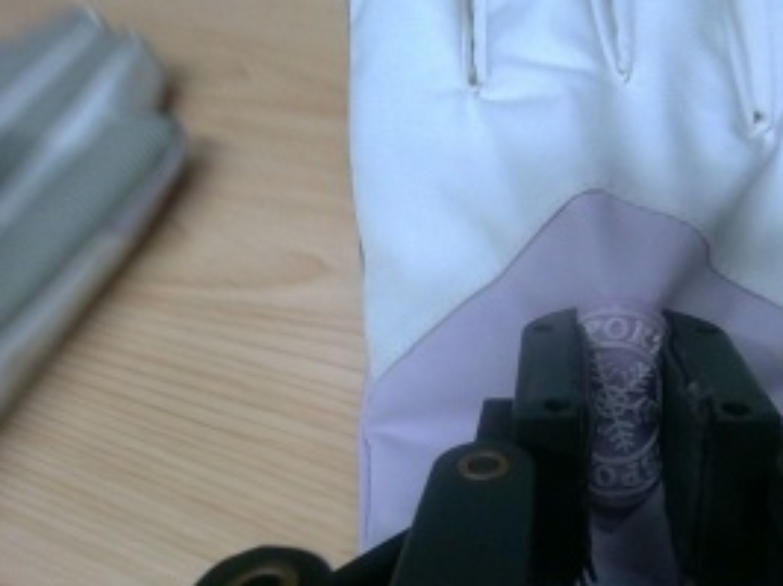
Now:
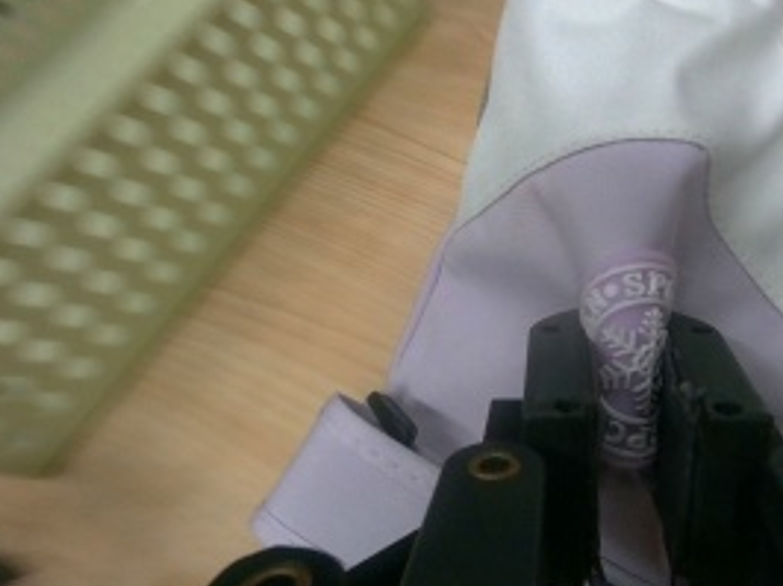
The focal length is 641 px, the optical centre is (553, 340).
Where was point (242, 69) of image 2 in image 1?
out of view
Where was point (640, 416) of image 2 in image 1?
moved
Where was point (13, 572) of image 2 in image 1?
out of view
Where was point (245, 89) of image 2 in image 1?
out of view
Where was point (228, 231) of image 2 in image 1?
out of view
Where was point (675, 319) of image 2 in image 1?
moved
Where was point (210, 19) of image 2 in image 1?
out of view
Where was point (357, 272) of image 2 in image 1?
out of view
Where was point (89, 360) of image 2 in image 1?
out of view
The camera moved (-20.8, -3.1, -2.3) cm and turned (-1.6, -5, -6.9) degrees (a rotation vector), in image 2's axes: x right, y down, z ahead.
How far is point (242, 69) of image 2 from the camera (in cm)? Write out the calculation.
Same point in image 1: out of view, so can't triangulate
Depth ~ 23.7 cm
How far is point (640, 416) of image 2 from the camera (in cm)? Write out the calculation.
Same point in image 1: it moved, so can't triangulate
Depth ~ 9.4 cm
